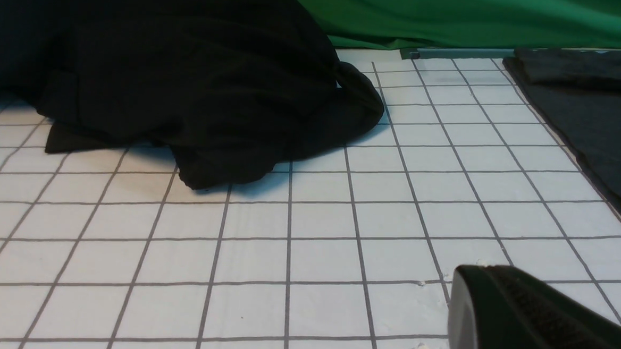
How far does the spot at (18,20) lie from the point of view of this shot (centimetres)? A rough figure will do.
39 cm
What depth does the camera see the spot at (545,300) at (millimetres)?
85 mm
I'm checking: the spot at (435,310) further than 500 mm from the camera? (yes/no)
No
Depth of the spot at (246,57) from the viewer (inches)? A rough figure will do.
15 in
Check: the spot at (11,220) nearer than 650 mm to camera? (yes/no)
Yes
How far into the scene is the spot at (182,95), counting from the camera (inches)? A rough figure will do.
14 in
